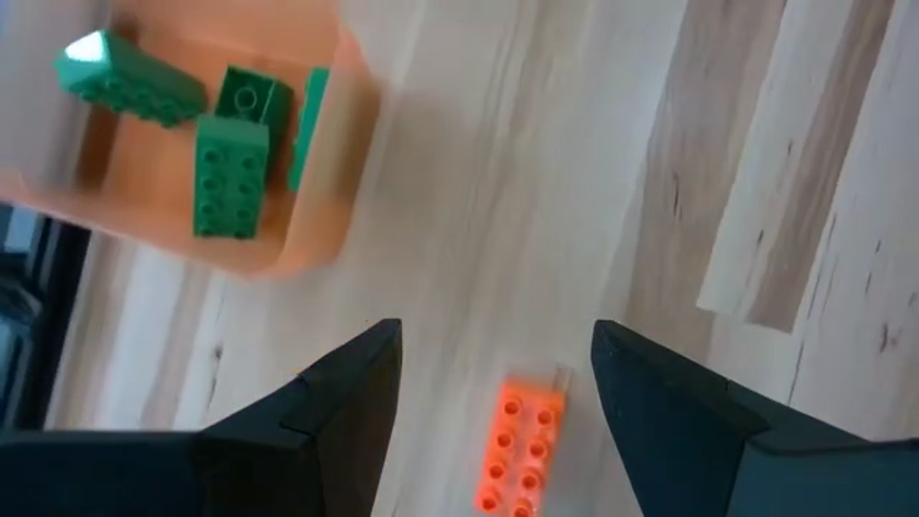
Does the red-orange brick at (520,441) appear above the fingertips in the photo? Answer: no
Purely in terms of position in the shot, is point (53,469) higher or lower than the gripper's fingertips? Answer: lower
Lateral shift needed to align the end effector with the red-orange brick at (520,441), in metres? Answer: right: 0.017 metres
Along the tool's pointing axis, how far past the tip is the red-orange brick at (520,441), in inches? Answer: 3.4 inches
